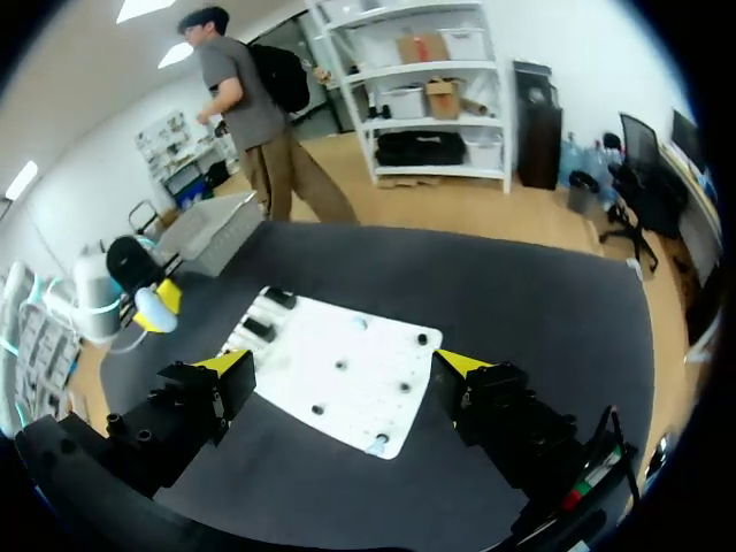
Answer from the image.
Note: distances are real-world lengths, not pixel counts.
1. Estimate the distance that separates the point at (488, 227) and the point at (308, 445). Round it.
1.52 m.
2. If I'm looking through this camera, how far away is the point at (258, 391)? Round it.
0.28 m.
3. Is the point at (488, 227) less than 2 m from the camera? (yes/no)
Yes.
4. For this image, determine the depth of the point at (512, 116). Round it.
1.13 m.
